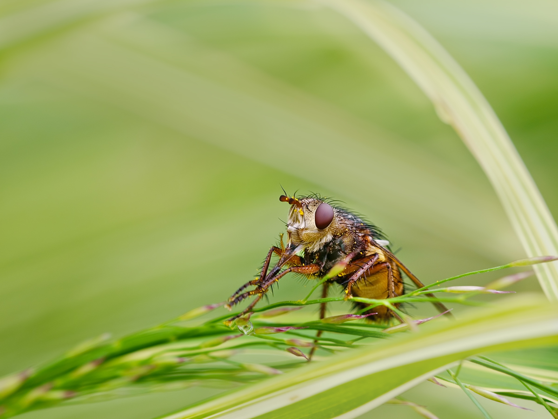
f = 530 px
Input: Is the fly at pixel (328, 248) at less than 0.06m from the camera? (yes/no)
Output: Yes
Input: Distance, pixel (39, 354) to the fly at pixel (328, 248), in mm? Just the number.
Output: 22
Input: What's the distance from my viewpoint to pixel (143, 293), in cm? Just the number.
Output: 4.2
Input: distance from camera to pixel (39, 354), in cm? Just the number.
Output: 3.7
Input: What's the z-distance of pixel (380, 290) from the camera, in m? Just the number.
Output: 0.032
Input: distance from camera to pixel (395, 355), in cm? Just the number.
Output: 1.8
